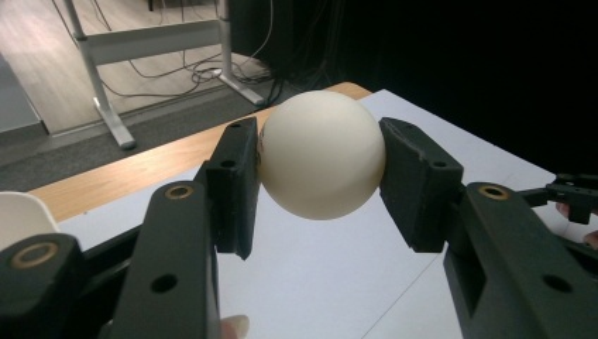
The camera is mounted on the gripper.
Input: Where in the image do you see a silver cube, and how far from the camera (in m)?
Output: I can't answer that: there isn't a silver cube in the photo.
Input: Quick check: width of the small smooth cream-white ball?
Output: About 0.044 metres.
